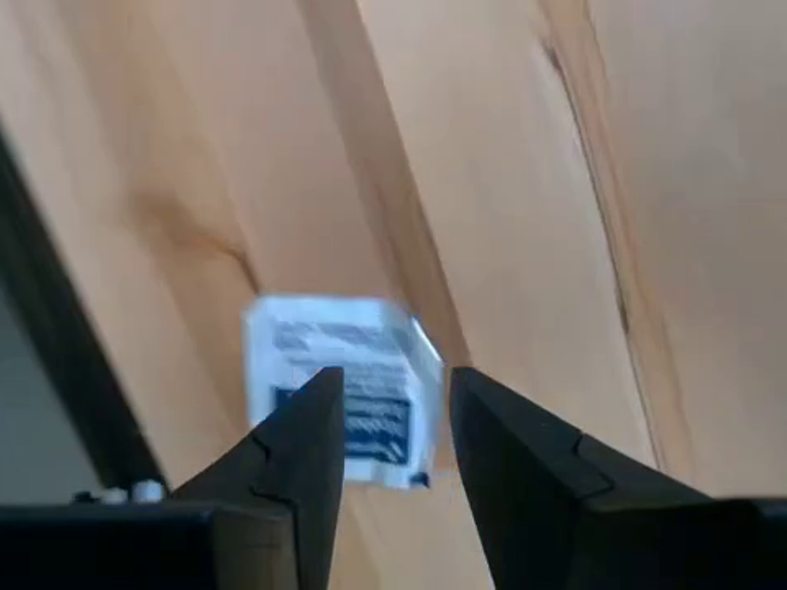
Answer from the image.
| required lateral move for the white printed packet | Left |
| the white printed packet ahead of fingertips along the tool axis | 3.5 cm |
